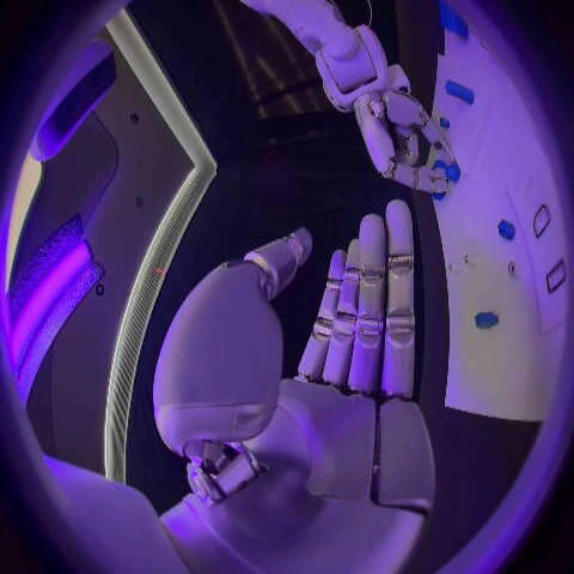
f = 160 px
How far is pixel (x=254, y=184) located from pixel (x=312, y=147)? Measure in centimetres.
Roughly 46.6 centimetres.
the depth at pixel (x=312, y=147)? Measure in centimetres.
Its depth is about 96.6 centimetres.
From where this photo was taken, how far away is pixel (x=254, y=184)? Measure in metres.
I'd say 1.020 metres.
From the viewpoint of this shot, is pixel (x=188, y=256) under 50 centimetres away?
no
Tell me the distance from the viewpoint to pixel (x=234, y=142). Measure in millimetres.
Roughly 1173 millimetres from the viewpoint.
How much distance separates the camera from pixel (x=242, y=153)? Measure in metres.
1.238 metres from the camera.
